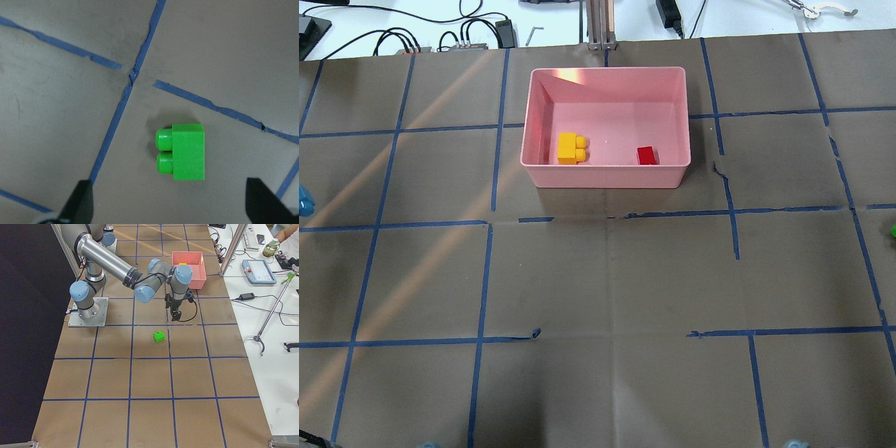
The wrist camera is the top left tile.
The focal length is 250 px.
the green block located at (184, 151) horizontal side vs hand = right
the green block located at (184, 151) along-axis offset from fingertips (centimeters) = 13.1
